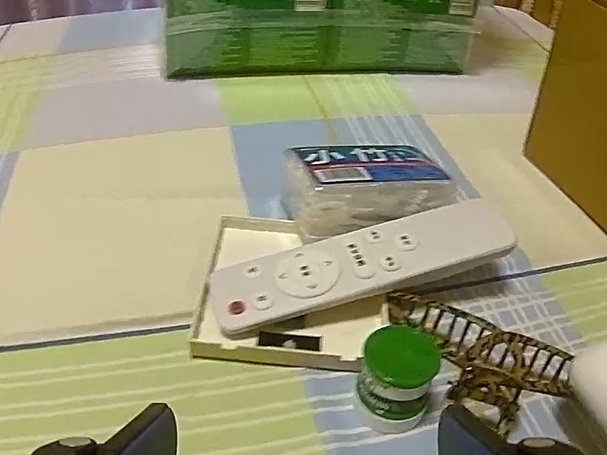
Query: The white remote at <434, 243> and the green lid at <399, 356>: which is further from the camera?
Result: I'd go with the white remote.
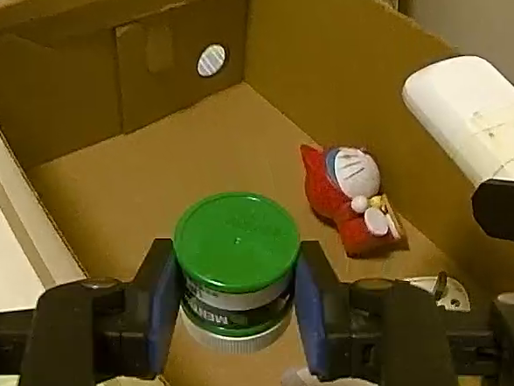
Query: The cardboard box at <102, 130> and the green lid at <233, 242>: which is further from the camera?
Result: I'd go with the cardboard box.
